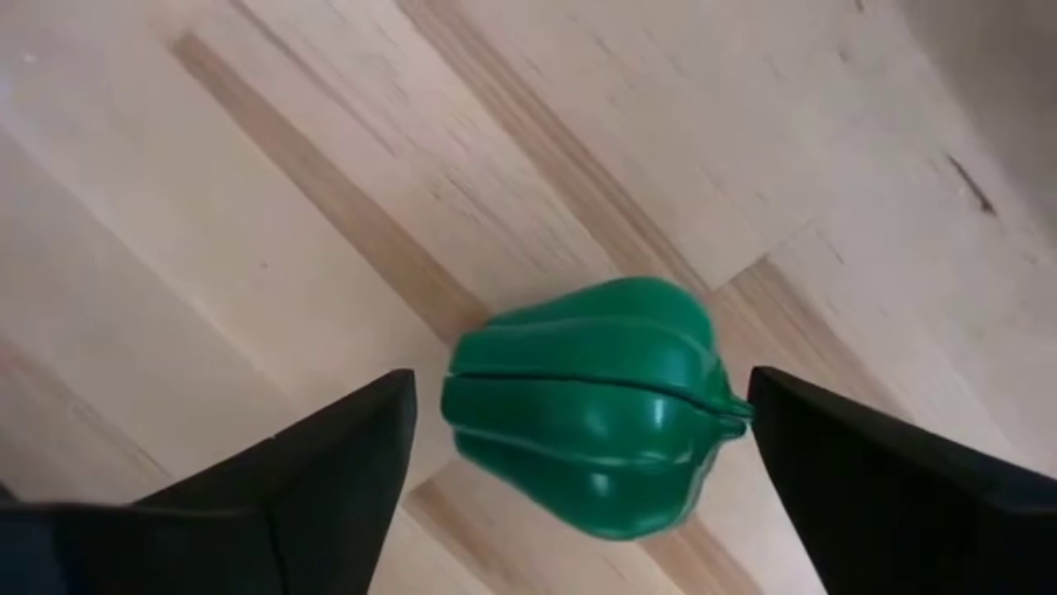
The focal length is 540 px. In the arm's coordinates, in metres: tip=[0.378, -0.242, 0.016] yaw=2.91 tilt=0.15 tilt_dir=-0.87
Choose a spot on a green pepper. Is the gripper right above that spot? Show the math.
Green pepper: at (592, 407)
Where the gripper would land: (591, 391)
Gap right in the picture: about 0.000 m
Gap up in the picture: about 0.007 m (measured parallel to the ground, though from here the point appears below the landing spot)
Picture right, in the arm's axes = (cos(yaw), sin(yaw)) = (cos(2.91), sin(2.91)) = (-0.973, 0.230)
Picture up, in the arm's axes = (-sin(yaw), cos(yaw)) = (-0.230, -0.973)
Move = gap right * picture right + gap up * picture up = 0.000 * (-0.973, 0.230) + 0.007 * (-0.230, -0.973) = (-0.002, -0.007) m
Target = tip + move = (0.378, -0.242) + (-0.002, -0.007) = (0.376, -0.249) m
Length of the move = sqrt((-0.002)^2 + (-0.007)^2) = 0.007 m
Lined up (within 0.02 m)? 0.007 < 0.02, so yes
